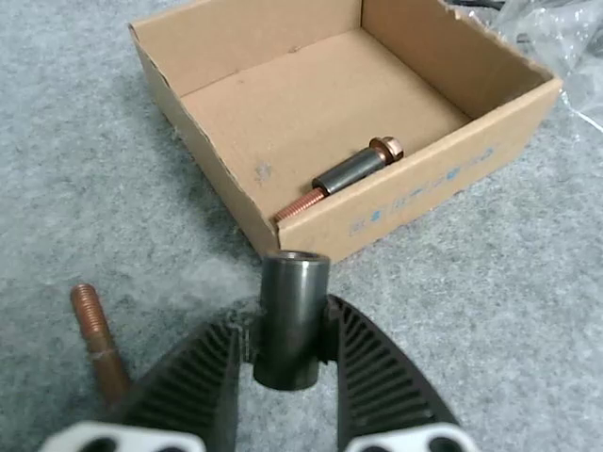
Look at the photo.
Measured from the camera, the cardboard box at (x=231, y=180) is 17 centimetres away.
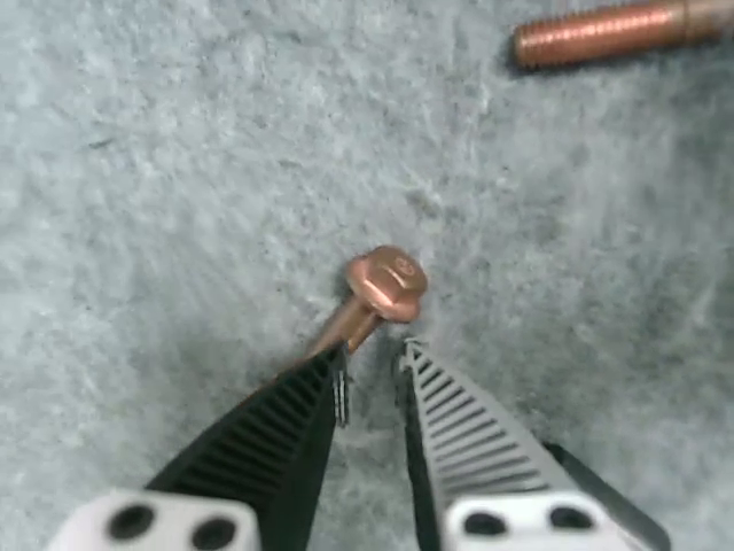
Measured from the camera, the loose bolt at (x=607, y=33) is 9 centimetres away.
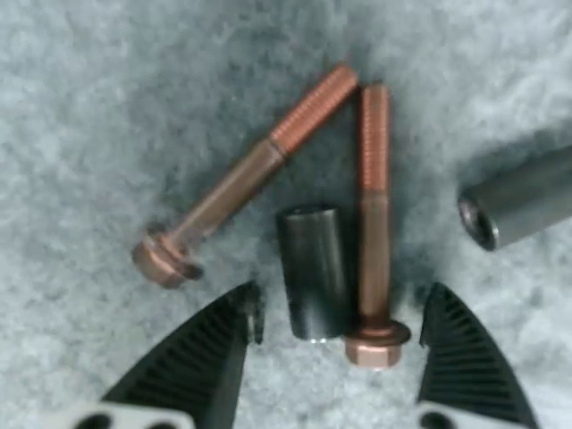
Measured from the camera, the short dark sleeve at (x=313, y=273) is 11 centimetres away.
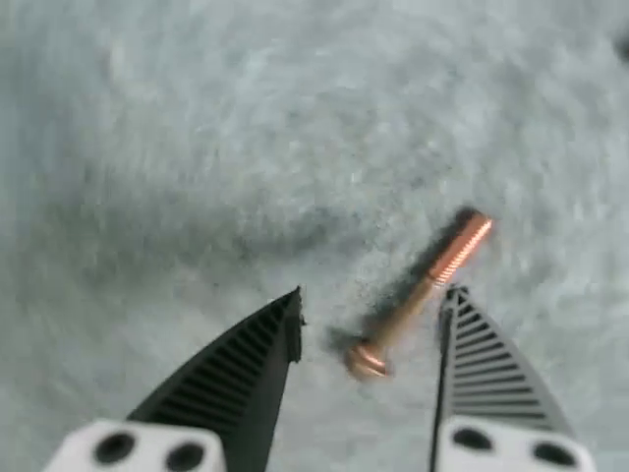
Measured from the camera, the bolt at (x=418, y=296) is 16 centimetres away.
